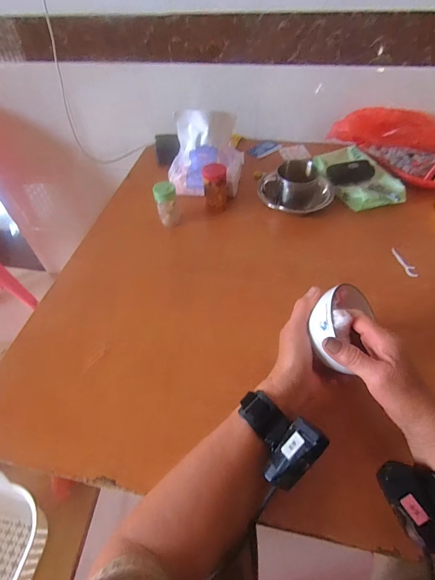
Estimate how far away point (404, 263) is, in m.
0.56
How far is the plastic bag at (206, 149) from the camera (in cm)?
66.8
